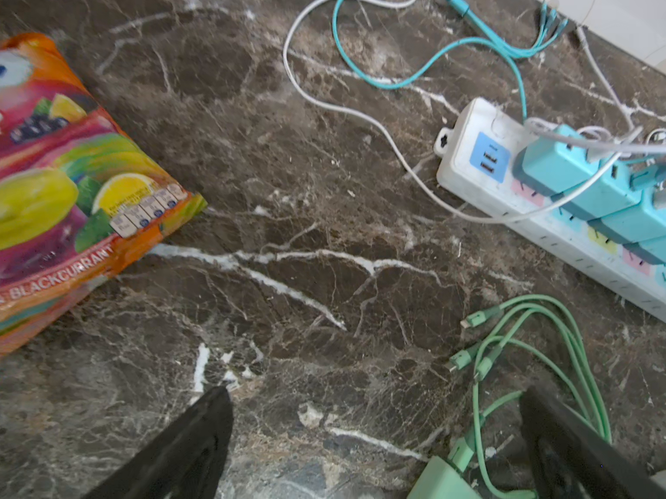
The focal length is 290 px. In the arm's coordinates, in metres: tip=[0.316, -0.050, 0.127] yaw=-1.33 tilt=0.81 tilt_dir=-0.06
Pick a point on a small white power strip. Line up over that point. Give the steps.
Small white power strip: at (479, 148)
Spot straight below the gripper: (323, 369)
Gap right in the picture ≈ 0.118 m
Gap up in the picture ≈ 0.161 m
Picture right, in the arm's axes = (cos(yaw), sin(yaw)) = (cos(-1.33), sin(-1.33)) = (0.238, -0.971)
Picture up, in the arm's axes = (-sin(yaw), cos(yaw)) = (0.971, 0.238)
Move = gap right * picture right + gap up * picture up = 0.118 * (0.238, -0.971) + 0.161 * (0.971, 0.238) = (0.184, -0.076) m
Goal = tip + move = (0.316, -0.050) + (0.184, -0.076) = (0.500, -0.126) m
Distance to move = sqrt(0.184^2 + (-0.076)^2) = 0.199 m
Lined up before the move (within 0.02 m)? 0.199 >= 0.02, so no
